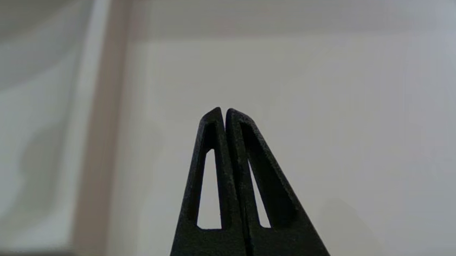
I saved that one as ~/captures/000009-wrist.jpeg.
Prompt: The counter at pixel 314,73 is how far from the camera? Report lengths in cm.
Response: 33.4 centimeters.

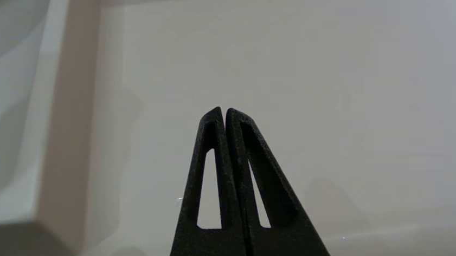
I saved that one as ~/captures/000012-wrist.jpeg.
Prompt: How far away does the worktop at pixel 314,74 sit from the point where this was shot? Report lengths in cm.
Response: 28.1 centimeters.

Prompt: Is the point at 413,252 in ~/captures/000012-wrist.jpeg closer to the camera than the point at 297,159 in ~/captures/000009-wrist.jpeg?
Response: Yep.

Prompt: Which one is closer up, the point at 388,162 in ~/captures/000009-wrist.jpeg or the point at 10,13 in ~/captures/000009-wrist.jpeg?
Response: The point at 388,162 in ~/captures/000009-wrist.jpeg.

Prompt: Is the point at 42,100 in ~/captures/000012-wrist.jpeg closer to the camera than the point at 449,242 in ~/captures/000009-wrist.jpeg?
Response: Yep.

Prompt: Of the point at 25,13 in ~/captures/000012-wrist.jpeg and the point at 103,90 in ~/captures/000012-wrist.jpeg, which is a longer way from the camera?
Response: The point at 25,13 in ~/captures/000012-wrist.jpeg.

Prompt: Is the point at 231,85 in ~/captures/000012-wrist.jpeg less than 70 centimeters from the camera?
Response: Yep.

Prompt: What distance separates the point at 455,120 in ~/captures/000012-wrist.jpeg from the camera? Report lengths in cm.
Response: 25.8 centimeters.

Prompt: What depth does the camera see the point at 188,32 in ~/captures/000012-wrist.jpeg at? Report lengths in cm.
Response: 30.8 centimeters.

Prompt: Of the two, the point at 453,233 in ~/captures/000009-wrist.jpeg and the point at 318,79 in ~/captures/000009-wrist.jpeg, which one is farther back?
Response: The point at 318,79 in ~/captures/000009-wrist.jpeg.

